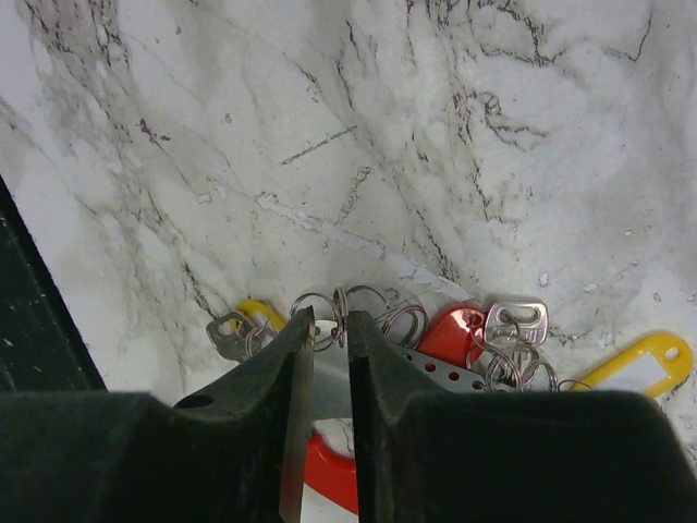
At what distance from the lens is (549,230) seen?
15.7 cm

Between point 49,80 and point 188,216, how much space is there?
78 mm

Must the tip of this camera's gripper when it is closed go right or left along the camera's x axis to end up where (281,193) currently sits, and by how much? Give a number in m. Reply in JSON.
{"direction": "left", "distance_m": 0.020}

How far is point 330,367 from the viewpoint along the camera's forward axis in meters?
0.178

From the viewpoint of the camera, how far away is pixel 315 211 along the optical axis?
16.9 centimetres

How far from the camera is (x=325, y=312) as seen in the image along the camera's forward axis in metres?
0.178

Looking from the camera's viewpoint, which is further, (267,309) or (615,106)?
(267,309)

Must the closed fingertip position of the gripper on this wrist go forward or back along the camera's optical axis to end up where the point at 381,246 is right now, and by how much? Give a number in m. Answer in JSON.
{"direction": "forward", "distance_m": 0.019}

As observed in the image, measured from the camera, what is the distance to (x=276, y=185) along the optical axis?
0.553 ft

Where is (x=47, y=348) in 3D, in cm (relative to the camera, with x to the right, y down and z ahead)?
(-14.7, 4.1, 20.5)

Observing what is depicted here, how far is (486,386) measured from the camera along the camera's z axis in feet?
0.555

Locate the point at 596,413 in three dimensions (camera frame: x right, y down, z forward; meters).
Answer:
(0.019, 0.012, 0.033)

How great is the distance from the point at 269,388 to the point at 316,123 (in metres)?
0.111

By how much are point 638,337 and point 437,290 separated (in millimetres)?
78

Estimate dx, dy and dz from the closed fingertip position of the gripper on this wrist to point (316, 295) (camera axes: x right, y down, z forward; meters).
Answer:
(-0.007, -0.005, 0.028)

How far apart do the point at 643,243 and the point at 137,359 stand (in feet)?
0.708

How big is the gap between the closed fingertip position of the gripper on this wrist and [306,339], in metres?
0.034

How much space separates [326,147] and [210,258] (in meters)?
0.067

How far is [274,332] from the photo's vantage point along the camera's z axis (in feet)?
0.593

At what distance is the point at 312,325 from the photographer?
130 millimetres

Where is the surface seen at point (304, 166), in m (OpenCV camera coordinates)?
(-0.018, -0.037, 0.165)

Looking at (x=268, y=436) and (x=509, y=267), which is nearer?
(x=268, y=436)

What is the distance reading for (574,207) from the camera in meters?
0.154

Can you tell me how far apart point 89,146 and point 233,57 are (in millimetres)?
73
